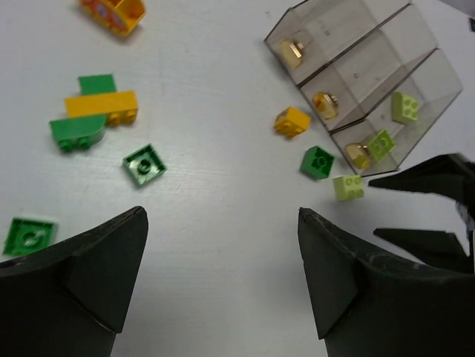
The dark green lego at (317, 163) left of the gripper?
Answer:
nope
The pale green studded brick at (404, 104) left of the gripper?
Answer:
nope
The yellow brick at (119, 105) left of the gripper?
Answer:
yep
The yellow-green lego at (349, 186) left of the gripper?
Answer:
nope
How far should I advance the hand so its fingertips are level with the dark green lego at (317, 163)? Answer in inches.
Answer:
about 6.8 in
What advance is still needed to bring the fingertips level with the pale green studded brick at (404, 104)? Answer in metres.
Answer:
about 0.303 m
